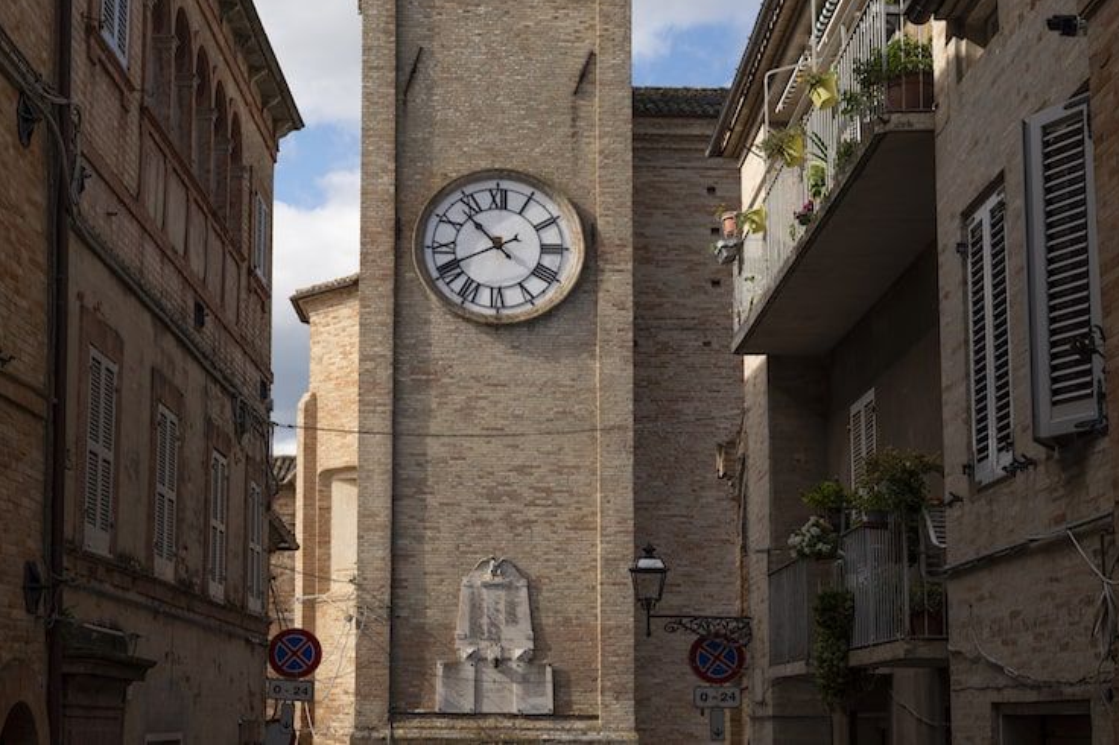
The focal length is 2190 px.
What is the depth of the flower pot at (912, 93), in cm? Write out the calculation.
Edge pixels: (885, 93), (934, 93)
True size ≈ 33.1 cm
Apparent size = 934 − 885 = 49 px
Distance from the camera = focal length × true size ÷ apparent size = 2190 × 33.1 ÷ 49 = 1479.4 cm
